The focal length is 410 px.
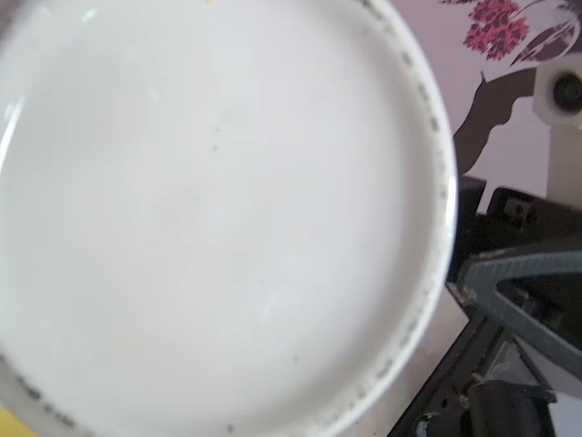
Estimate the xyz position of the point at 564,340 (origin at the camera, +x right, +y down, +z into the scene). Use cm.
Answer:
(11.7, 5.0, 21.1)

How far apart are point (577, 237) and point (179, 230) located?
0.675ft

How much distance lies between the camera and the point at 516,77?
68.8 cm

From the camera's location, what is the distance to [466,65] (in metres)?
0.72

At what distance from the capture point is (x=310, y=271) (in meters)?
0.07

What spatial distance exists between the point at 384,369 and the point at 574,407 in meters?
0.51

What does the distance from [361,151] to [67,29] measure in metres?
0.04

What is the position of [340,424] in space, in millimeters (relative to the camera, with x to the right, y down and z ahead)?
(7, 29, 66)

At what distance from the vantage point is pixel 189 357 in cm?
6.0

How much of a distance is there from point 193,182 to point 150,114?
1.1 cm

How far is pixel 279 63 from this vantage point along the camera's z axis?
0.06m

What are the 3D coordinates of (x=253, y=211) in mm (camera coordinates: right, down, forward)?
(-6, -1, 62)

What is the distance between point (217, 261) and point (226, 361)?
14mm

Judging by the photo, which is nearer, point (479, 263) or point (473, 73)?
point (479, 263)

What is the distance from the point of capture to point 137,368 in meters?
0.06

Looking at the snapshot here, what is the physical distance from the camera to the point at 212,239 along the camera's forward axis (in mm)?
60

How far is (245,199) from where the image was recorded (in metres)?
0.06

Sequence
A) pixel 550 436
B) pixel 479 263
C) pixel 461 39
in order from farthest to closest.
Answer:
1. pixel 461 39
2. pixel 550 436
3. pixel 479 263

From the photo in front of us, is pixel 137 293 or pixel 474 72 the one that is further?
pixel 474 72

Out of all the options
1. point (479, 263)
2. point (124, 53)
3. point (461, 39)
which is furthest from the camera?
point (461, 39)

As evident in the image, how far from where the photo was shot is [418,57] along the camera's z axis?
6.4cm

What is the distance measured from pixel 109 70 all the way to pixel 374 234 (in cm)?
4.5

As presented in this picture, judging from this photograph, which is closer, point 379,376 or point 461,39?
point 379,376
